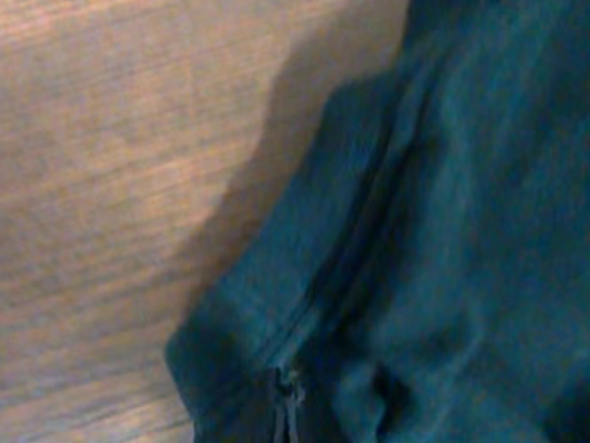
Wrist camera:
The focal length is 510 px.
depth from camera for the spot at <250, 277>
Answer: around 12.3 centimeters
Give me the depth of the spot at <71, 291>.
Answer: around 12.2 centimeters
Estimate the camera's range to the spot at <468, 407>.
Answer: around 12.6 centimeters
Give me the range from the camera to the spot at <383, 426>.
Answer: around 12.4 centimeters
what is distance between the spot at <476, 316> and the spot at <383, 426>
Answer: around 3.5 centimeters
